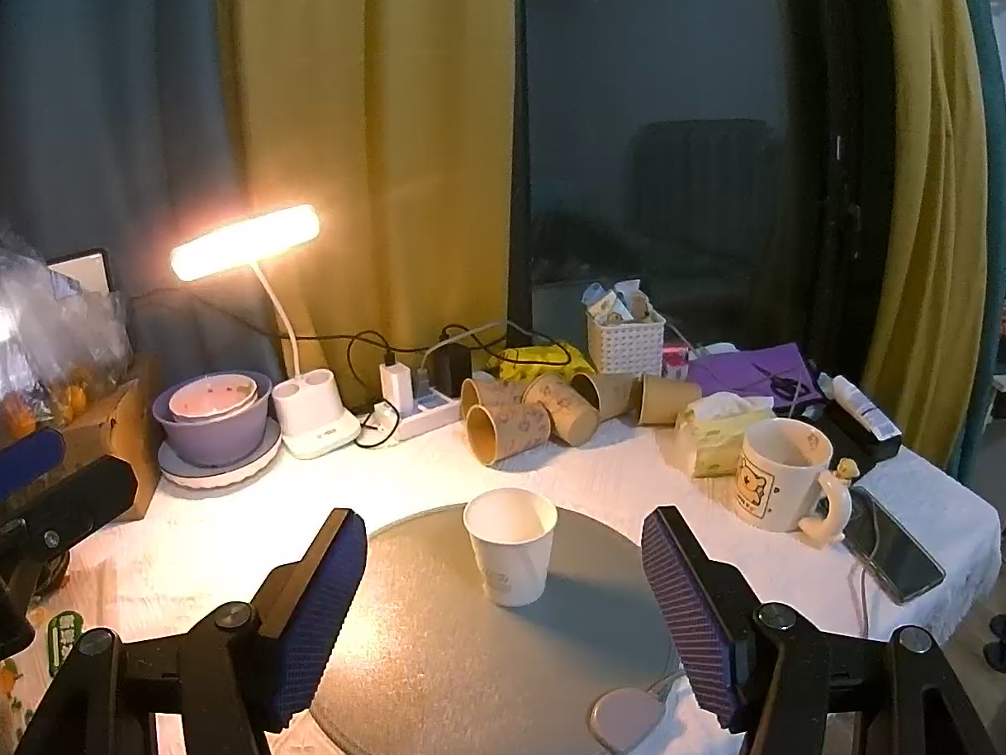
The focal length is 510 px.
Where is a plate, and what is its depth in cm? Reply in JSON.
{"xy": [201, 478], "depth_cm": 51.9}
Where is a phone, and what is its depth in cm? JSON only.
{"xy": [898, 560], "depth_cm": 36.0}
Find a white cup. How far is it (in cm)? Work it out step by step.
Position in the image: (508, 523)
Endpoints: (471, 540), (550, 554)
Apparent span = sqrt((550 - 471)^2 + (554 - 540)^2) = 80 px
Actual span: about 6.1 cm
Distance from the camera = focal length * actual span / apparent span = 510 * 6.1 / 80 = 38.9 cm
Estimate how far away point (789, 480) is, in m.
0.420
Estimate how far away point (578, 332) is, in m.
0.867
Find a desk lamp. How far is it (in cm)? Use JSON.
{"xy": [315, 422], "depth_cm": 65.0}
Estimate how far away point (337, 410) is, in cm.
67.2
